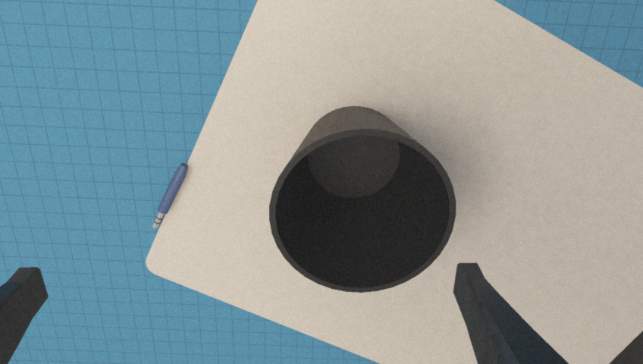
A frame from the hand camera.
camera depth of the cup at x=361, y=204 (inches): 11.9
pixel x=145, y=321 camera depth (inches): 14.1
the plug at x=170, y=192 z-depth (inches): 12.0
Distance (pixel x=440, y=232, pixel x=305, y=124) (inches): 4.1
camera-to-pixel x=606, y=133 distance (inches): 11.6
line length pixel x=334, y=136 to the cup at x=361, y=204 (inches): 3.8
farther target (pixel x=440, y=232, pixel x=592, y=356): pixel x=592, y=356
